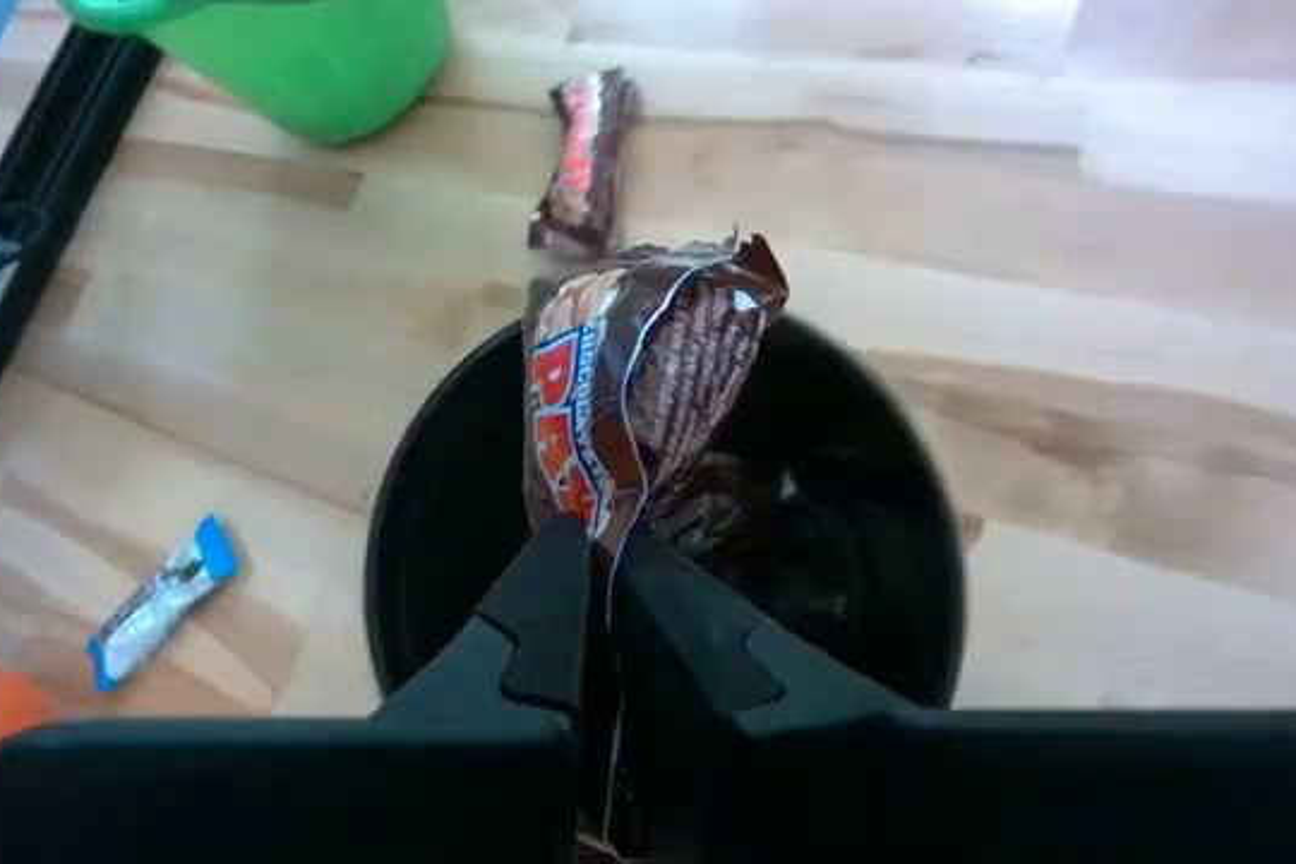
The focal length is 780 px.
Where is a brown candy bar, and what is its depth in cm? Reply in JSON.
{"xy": [570, 224], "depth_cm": 33.9}
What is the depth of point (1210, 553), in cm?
24.0
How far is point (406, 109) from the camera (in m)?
0.415
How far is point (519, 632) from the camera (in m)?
0.071
